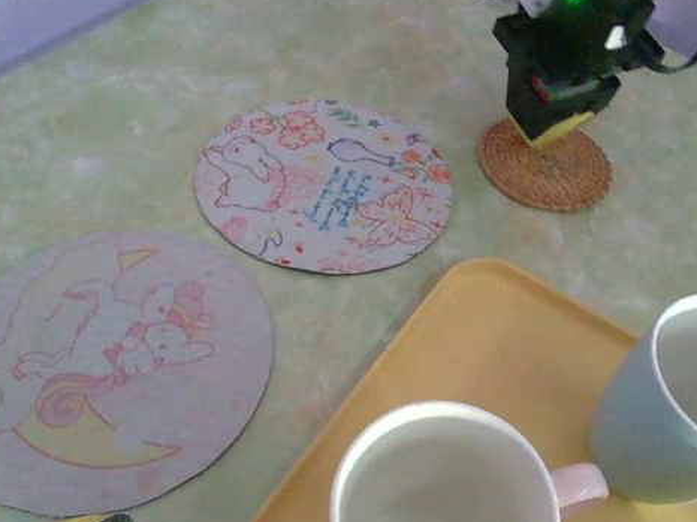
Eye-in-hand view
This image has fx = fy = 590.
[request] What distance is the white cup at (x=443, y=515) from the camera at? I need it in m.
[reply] Depth: 0.295 meters.
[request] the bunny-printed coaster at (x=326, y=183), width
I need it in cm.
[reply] Around 18.5 centimeters, I'd say.
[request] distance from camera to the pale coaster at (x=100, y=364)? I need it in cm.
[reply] About 32.6 centimeters from the camera.
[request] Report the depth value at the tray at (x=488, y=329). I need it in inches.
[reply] Looks like 14.6 inches.
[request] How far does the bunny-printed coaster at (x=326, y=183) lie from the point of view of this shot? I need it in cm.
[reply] It's roughly 42.2 centimeters from the lens.
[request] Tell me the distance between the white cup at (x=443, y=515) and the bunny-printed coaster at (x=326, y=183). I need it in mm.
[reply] approx 248 millimeters
